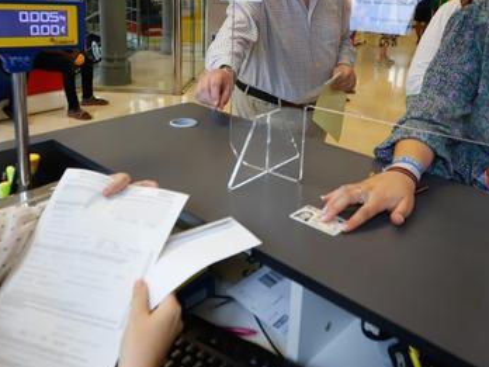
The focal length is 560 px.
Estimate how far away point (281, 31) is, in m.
1.454
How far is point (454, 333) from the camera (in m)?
0.618
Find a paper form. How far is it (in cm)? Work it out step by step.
Position in the image: (196, 255)
Opposite edges: (148, 284), (243, 227)
Span in pixels = √((243 - 148)² + (284 - 227)²) = 111 px
Real span ≈ 14.7 cm
Depth = focal length · real span / span in pixels = 560 · 14.7 / 111 = 74.2 cm
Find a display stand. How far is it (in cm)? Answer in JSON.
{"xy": [11, 45], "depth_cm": 86.6}
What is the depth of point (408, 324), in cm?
62.8
